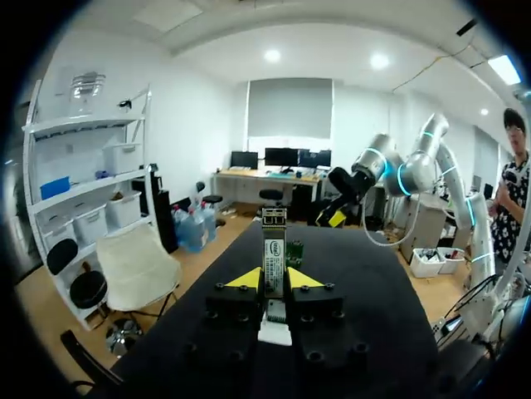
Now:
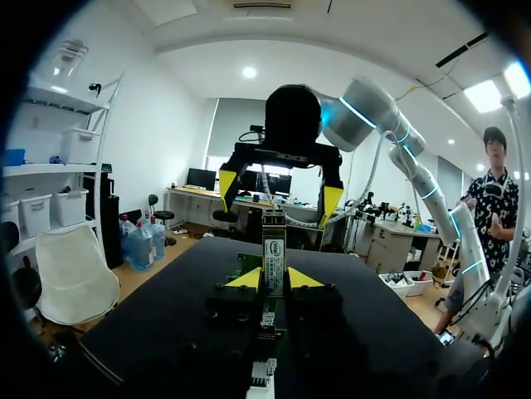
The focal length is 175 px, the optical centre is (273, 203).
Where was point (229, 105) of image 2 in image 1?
[261, 87]
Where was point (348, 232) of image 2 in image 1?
[388, 203]
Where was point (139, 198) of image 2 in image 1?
[188, 186]
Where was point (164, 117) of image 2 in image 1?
[198, 110]
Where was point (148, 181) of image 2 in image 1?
[193, 170]
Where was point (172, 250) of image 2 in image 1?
[223, 230]
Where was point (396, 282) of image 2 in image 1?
[429, 258]
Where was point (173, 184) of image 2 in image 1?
[218, 169]
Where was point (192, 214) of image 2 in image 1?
[239, 194]
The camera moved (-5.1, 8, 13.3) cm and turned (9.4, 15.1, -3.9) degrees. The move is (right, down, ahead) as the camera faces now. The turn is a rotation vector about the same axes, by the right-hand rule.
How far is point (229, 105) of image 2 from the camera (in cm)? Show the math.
Match in image 1: (261, 87)
Lens distortion: too large to triangulate
Estimated depth ≈ 300.0 cm
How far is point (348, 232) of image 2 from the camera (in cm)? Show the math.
Match in image 1: (388, 203)
Lens distortion: too large to triangulate
Estimated depth ≈ 255.5 cm
